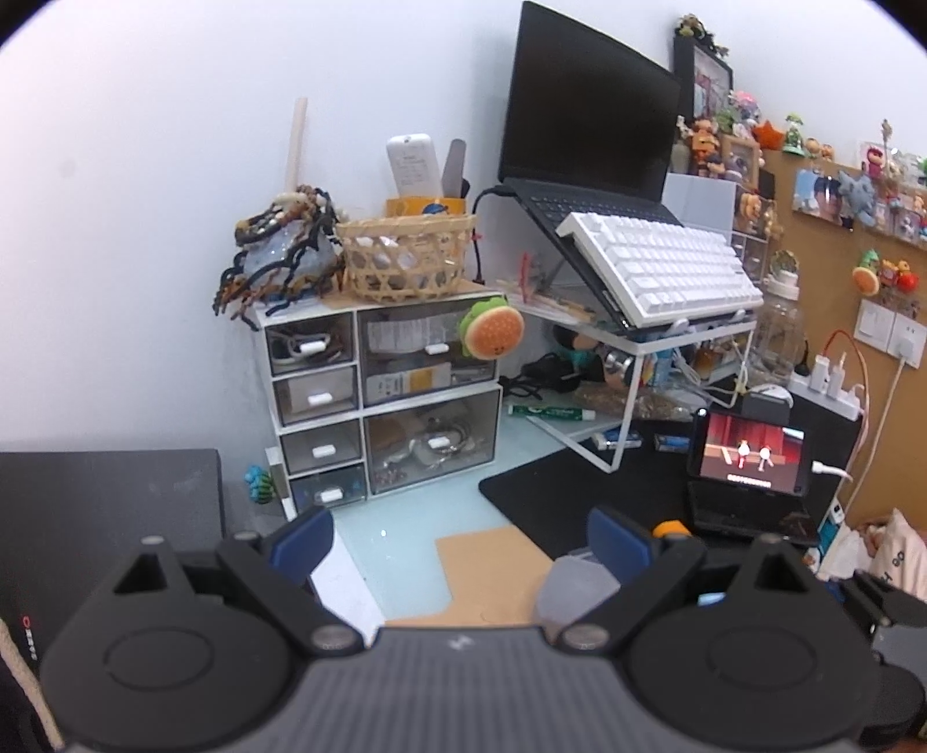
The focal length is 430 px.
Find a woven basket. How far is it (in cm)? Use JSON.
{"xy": [406, 257], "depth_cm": 29.6}
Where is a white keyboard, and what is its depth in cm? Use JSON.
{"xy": [660, 264], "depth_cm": 38.4}
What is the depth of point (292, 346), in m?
0.30
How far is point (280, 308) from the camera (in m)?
0.30
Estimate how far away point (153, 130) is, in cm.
26.5
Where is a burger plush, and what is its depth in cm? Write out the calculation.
Position in the image: (492, 330)
Edge pixels: (465, 354), (513, 307)
Size in the image = sqrt((513 - 465)^2 + (354 - 307)^2) = 67 px
Real size ≈ 5.7 cm
Distance = focal length * real size / size in the image = 430 * 5.7 / 67 = 36.6 cm
